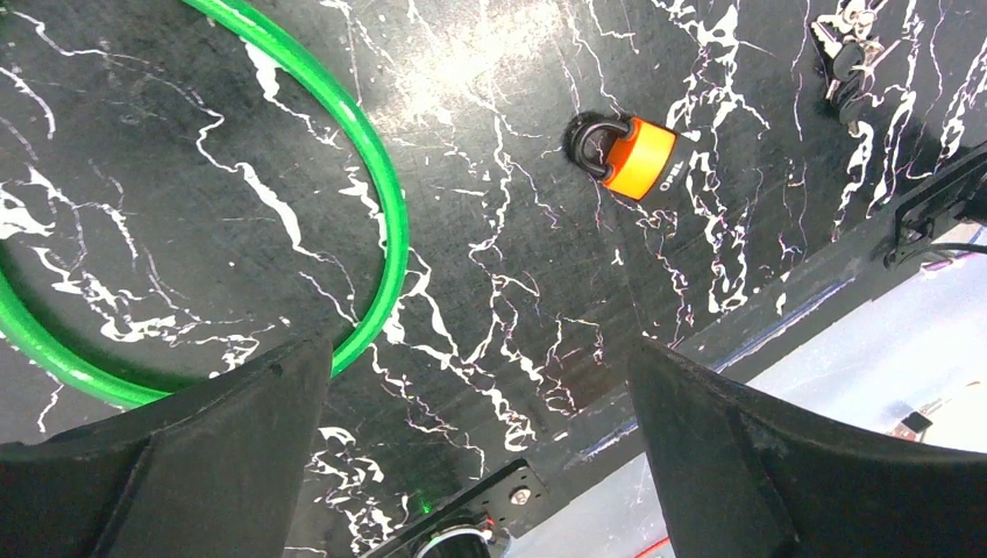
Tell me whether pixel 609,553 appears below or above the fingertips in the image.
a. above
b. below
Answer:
b. below
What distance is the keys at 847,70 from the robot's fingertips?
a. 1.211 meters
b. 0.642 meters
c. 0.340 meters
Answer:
c. 0.340 meters
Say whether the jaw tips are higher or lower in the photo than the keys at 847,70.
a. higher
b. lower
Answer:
b. lower
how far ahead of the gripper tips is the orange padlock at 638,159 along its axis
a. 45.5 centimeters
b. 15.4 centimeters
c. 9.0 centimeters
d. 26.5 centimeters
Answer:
b. 15.4 centimeters
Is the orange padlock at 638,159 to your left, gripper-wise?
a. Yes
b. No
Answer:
b. No
